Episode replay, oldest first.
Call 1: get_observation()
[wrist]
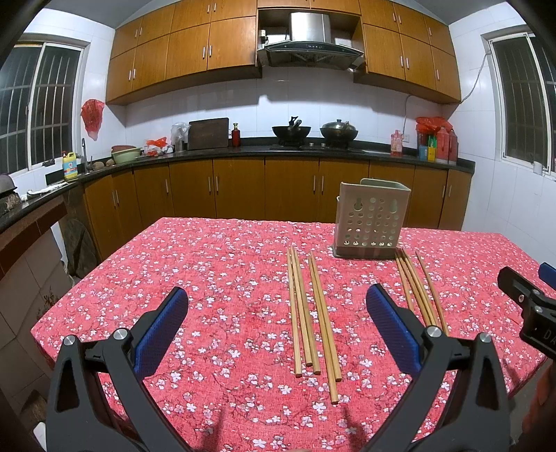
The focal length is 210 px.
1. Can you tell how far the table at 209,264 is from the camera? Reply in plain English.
The table at 209,264 is at a depth of 14.6 in.
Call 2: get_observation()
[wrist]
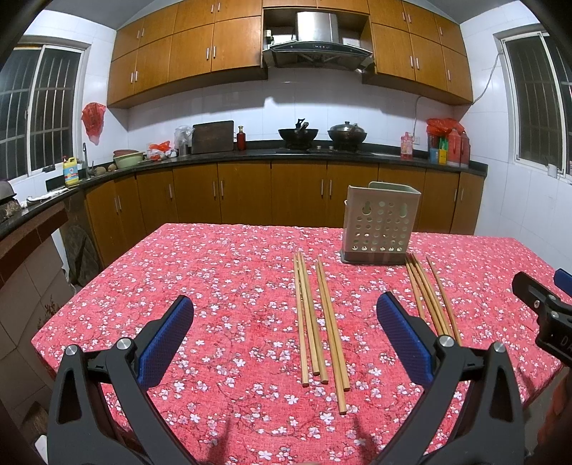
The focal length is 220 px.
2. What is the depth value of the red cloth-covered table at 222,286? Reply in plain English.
Relative to the camera, the red cloth-covered table at 222,286 sits at a depth of 13.1 in.
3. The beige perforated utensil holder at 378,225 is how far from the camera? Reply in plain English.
Along the camera's viewing axis, the beige perforated utensil holder at 378,225 is 14.4 in out.
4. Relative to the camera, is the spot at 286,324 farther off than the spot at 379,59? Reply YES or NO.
NO.
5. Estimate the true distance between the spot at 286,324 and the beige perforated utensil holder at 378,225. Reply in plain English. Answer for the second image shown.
The vector from the spot at 286,324 to the beige perforated utensil holder at 378,225 has a length of 9.1 in.
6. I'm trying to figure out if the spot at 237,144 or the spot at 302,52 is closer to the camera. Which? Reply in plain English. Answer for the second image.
Comparing the spot at 237,144 with the spot at 302,52, the nearer to the camera is the spot at 302,52.
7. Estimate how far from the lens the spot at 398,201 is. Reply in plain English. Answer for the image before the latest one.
The camera sees the spot at 398,201 at a depth of 13.4 in.
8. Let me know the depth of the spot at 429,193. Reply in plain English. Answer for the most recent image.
From where the picture was taken, the spot at 429,193 is about 57.8 in away.
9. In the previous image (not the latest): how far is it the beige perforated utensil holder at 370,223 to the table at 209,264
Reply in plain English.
The vector from the beige perforated utensil holder at 370,223 to the table at 209,264 has a length of 12.0 in.
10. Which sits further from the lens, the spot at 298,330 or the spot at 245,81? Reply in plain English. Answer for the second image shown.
Of the spot at 245,81 and the spot at 298,330, the camera is farther from the spot at 245,81.
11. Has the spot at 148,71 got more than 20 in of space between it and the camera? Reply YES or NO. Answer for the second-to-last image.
YES.
